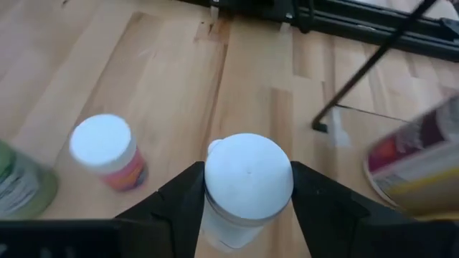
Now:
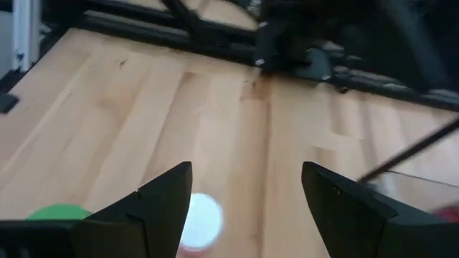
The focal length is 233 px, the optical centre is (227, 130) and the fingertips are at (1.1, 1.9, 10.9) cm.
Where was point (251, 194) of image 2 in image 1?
[195, 131]
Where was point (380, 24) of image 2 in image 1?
out of view
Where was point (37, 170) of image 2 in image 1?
out of view
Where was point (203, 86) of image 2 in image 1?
[154, 27]
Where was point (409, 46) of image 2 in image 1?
out of view
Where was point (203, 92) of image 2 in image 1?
[153, 33]
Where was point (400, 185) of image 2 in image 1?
[346, 119]
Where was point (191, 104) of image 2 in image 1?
[138, 45]
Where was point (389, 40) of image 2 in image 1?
out of view
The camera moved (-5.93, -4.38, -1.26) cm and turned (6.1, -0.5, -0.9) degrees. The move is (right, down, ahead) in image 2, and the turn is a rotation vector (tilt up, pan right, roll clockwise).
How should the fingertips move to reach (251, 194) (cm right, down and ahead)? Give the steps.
Match in image 1: (195, 131)
Lens distortion: small
Without the rotation = (195, 131) rotated by (-6.1, 0.5, 0.9) degrees = (197, 155)
Shift in x = 197 - 251 = -54 px
Pixels from centre = 197 - 227 = -30 px
Depth = (focal length * move right - pixels from centre * move ahead) / shift = (233 * (-5.93) - (-30) * (-1.26)) / (-54) = (-1381.69 - 37.8) / (-54) = -1419.49 / (-54) = 26.3 cm
Right of the camera = (x - centre x) * depth / focal length = (251 - 227) * 26.3 / 233 = 2.7 cm
Down from the camera = (y - centre y) * depth / focal length = (194 - 130) * 26.3 / 233 = 7.2 cm
Offset = (right, down, depth) - fingertips = (2.7, 7.2, 26.3) - (1.1, 1.9, 10.9) = (1.6, 5.3, 15.4) cm
Between the fingers? no
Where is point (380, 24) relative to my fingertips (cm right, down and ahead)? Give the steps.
Match in image 1: out of view, so can't triangulate
Depth: about 13.3 cm
Right of the camera: about 8.8 cm
Down from the camera: about -6.2 cm
Offset = (right, down, depth) - fingertips = (8.8, -6.2, 13.3) - (1.1, 1.9, 10.9) = (7.7, -8.1, 2.4) cm
Between the fingers? no
